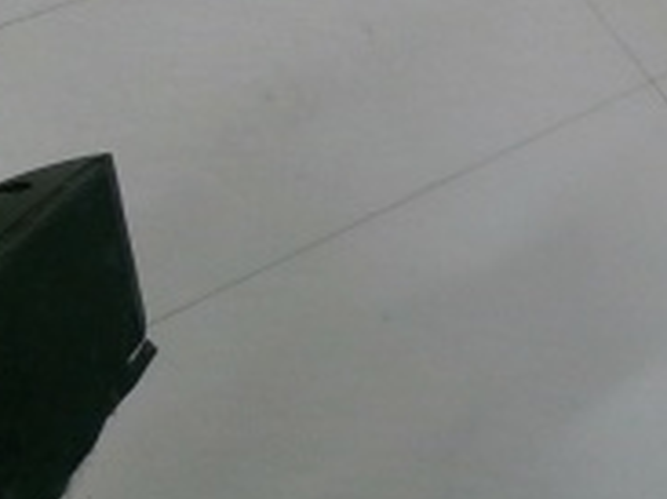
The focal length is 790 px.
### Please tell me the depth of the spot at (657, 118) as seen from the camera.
8.0in

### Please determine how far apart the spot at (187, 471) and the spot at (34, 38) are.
4.7in

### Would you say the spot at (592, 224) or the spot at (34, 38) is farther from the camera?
The spot at (34, 38)

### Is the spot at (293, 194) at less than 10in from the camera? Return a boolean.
True

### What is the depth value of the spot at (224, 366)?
7.1in

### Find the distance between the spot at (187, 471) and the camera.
6.7in

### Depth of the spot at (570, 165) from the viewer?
7.8in

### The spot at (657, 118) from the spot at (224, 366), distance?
5.0in

